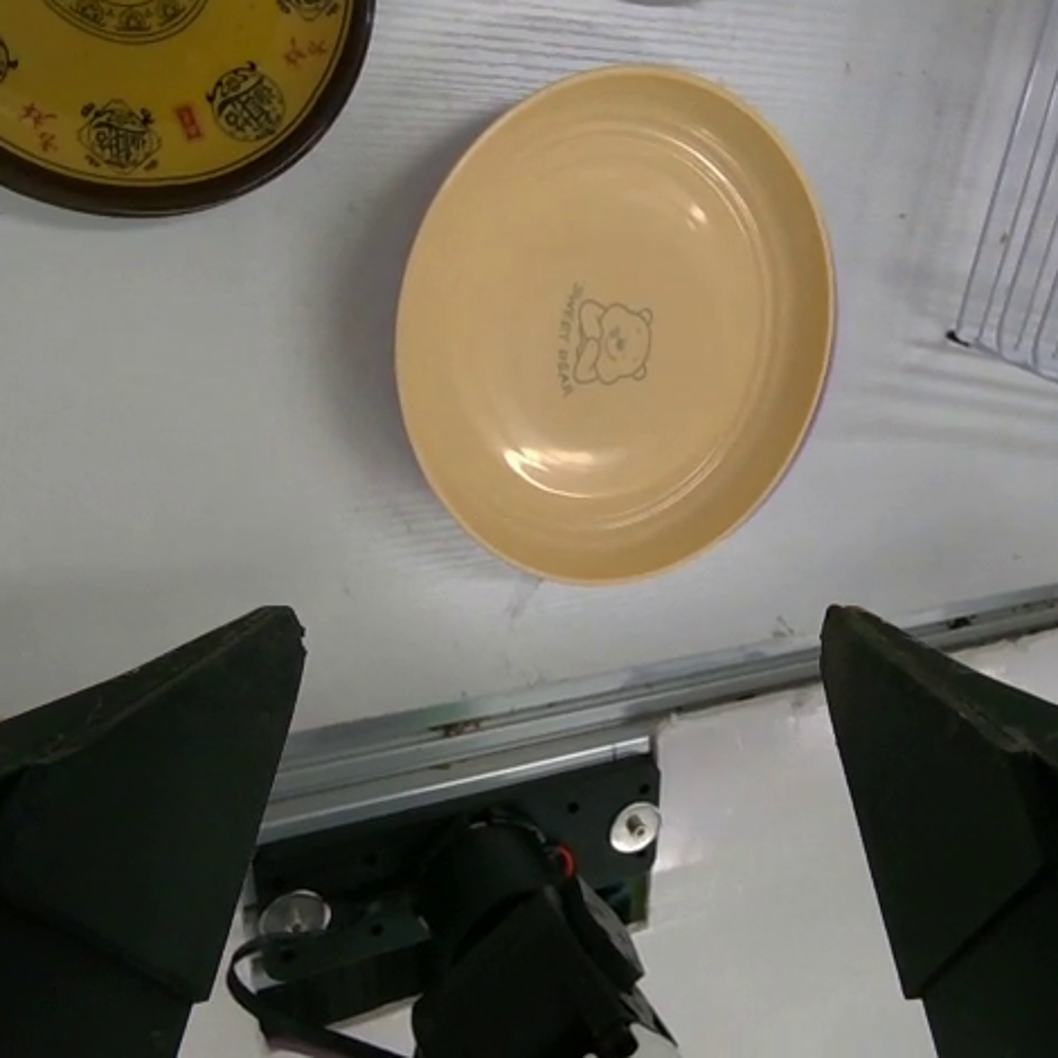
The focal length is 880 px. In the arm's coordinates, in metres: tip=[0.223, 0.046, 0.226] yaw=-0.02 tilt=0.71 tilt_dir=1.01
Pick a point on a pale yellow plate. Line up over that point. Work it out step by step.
Pale yellow plate: at (620, 305)
Spot straight below the gripper: (346, 422)
Error right in the picture: about 0.114 m
Error up in the picture: about 0.041 m
Picture right, in the arm's axes = (cos(yaw), sin(yaw)) = (cos(-0.02), sin(-0.02)) = (1.000, -0.020)
Picture up, in the arm's axes = (-sin(yaw), cos(yaw)) = (0.020, 1.000)
Move = error right * picture right + error up * picture up = 0.114 * (1.000, -0.020) + 0.041 * (0.020, 1.000) = (0.115, 0.039) m
Target = tip + move = (0.223, 0.046) + (0.115, 0.039) = (0.338, 0.085) m
Length of the move = sqrt(0.115^2 + 0.039^2) = 0.121 m
Lined up before moving (within 0.02 m)? 0.121 >= 0.02, so no
